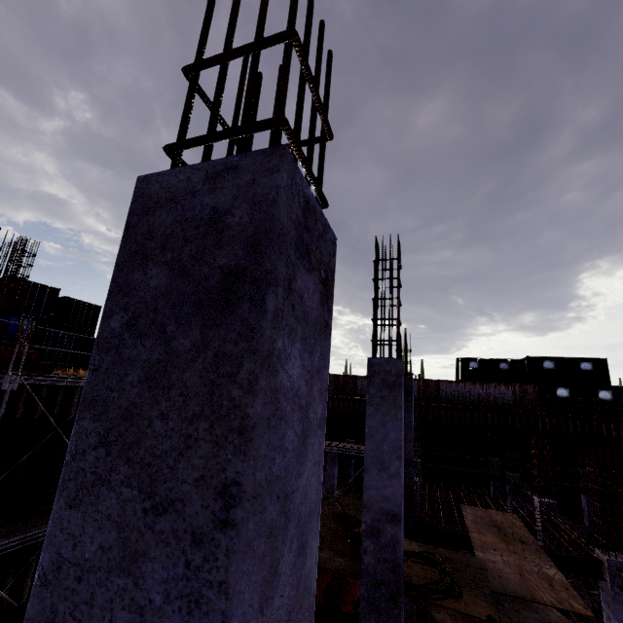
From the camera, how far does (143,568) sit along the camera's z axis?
0.74 metres

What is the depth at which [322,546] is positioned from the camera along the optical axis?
711 cm

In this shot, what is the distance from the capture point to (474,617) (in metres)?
5.14

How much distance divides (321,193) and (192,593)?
54.8 inches

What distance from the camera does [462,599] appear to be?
5.58 metres

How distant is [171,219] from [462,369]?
1478 inches

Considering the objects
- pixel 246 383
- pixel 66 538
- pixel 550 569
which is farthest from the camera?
pixel 550 569

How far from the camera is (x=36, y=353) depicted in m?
10.7

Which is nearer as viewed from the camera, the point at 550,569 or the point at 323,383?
the point at 323,383

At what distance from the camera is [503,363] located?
32.7m

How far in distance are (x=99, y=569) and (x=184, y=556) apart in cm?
26

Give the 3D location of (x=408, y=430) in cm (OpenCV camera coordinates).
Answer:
(300, 369, 964)

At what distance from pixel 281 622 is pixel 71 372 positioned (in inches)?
776

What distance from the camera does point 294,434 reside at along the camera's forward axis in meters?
0.97

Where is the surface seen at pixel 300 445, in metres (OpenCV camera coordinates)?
(-0.04, 0.44, 1.02)

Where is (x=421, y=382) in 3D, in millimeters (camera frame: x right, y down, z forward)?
(10751, 6868, 30312)

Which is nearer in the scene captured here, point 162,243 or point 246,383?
point 246,383

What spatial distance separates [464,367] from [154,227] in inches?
1480

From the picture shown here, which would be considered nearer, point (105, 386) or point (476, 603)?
point (105, 386)

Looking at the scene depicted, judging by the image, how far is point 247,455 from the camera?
73cm

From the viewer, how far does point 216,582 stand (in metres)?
0.67

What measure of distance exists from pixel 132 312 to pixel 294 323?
507 mm

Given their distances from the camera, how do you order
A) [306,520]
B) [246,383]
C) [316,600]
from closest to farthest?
[246,383]
[306,520]
[316,600]
